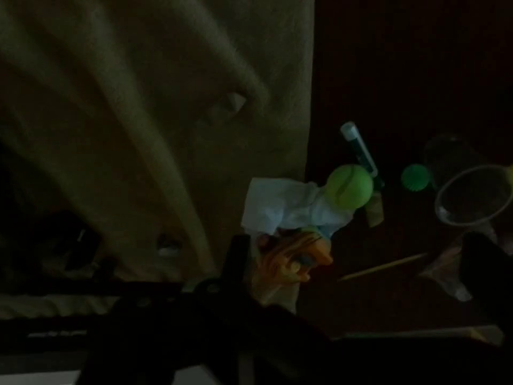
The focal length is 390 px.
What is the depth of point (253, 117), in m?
0.484
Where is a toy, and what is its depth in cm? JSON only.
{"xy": [294, 258], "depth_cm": 59.3}
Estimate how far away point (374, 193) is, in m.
0.564
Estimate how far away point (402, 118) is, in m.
0.511
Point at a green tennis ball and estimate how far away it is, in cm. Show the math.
Position in the image: (349, 186)
Edge pixels: (328, 200), (370, 173)
Size in the image = sqrt((370 - 328)^2 + (200 - 173)^2) = 50 px
Physical size: about 6.7 cm
Depth = focal length * physical size / size in the image = 390 * 6.7 / 50 = 52.3 cm
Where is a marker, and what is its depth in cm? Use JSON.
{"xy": [360, 148], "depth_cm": 51.6}
